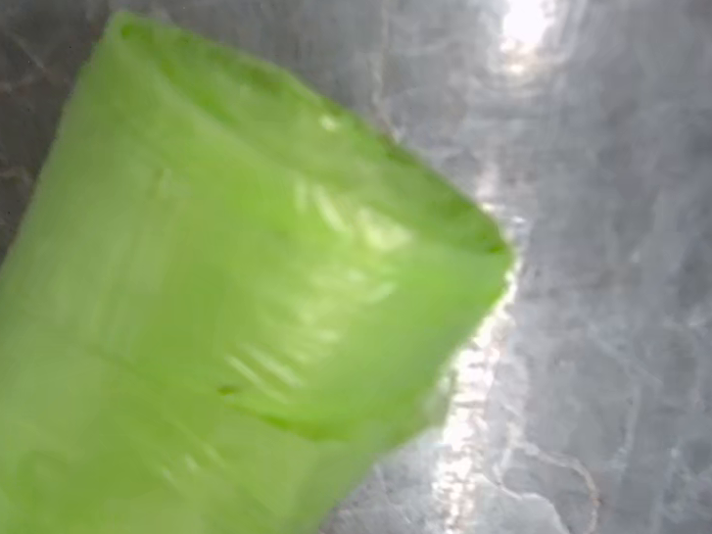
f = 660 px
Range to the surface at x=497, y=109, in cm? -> 11.0
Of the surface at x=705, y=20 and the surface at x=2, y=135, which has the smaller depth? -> surface at x=2, y=135
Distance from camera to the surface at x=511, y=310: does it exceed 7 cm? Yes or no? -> Yes
